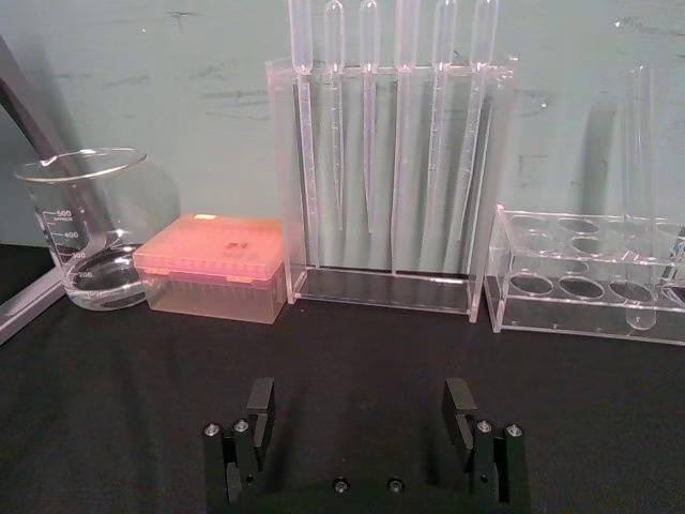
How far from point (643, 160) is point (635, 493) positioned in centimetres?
23.6

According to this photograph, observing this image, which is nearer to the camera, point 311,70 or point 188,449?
point 188,449

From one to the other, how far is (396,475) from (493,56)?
28.2cm

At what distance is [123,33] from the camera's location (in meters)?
0.34

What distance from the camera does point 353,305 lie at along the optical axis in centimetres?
34.6

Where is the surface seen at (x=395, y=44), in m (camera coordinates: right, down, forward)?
(0.040, -0.152, 0.300)

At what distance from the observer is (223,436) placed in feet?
0.44

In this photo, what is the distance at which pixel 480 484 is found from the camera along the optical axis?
12.1 centimetres

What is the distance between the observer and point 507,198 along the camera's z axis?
349mm

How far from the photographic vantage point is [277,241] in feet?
1.12

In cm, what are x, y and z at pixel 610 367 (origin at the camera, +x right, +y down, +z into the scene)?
(17.7, 7.2, 27.3)

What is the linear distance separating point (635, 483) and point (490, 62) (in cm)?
26.9

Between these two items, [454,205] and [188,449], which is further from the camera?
[454,205]

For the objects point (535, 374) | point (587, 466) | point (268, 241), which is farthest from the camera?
point (268, 241)

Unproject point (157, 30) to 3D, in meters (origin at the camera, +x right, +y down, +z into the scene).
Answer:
(-0.145, -0.181, 0.333)

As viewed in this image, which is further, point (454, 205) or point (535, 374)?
point (454, 205)

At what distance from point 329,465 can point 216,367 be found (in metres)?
0.11

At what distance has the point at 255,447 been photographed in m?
0.13

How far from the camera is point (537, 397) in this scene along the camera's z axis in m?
0.26

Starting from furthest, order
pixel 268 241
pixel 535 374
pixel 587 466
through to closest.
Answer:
pixel 268 241 > pixel 535 374 > pixel 587 466

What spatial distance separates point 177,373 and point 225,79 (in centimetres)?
23.2

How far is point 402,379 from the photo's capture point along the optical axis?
27.3cm

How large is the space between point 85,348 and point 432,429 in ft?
0.83
